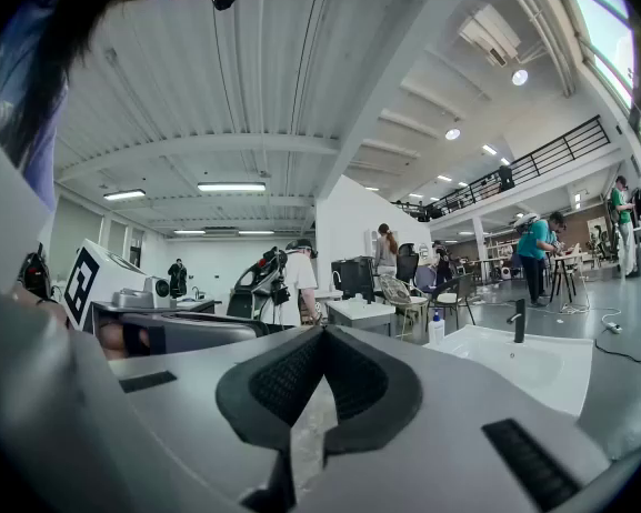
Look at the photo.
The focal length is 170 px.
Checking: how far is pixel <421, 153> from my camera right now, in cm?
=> Pixel <421, 153> sits about 640.4 centimetres away.
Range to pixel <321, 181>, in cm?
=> Depth: 295.3 centimetres.
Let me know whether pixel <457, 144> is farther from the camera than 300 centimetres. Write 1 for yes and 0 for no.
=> 1
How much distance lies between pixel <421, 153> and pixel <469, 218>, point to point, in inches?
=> Looks like 152.6 inches.
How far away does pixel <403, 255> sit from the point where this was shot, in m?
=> That's 2.179 metres.
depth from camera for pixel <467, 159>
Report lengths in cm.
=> I'd say 468.2 centimetres.
